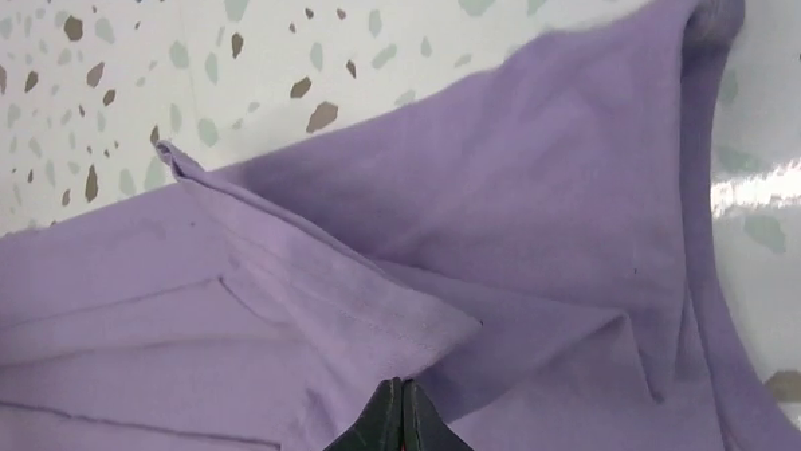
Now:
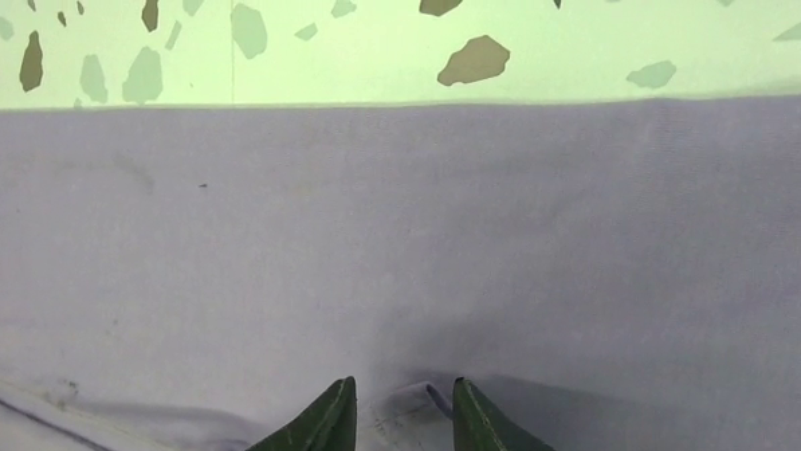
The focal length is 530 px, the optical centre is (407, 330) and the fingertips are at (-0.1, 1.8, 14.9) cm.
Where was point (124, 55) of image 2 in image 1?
[142, 164]
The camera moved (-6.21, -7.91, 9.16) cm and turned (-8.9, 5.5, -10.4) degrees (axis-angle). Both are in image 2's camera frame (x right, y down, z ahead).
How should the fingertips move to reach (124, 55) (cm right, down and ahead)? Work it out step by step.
Match in image 1: (142, 164)
Lens distortion: small
Without the rotation = (142, 164) rotated by (8.9, -5.5, 10.4) degrees = (100, -2)
Parallax in y = -2 − 55 = -57 px
Pixels from centre = -2 − 330 = -332 px
Depth = (focal length × move down − pixels from centre × move ahead) ÷ parallax = (530 × (-7.91) − (-332) × 9.16) ÷ (-57) = (-4192.3 − (-3041.12)) ÷ (-57) = -1151.18 ÷ (-57) = 20.2 cm
Right of the camera ≈ -11.0 cm
Down from the camera ≈ -10.6 cm
Offset = (right, down, depth) − fingertips = (-11.0, -10.6, 20.2) − (-0.1, 1.8, 14.9) = (-10.9, -12.4, 5.3) cm
Would closing now pinch that exact spot? no
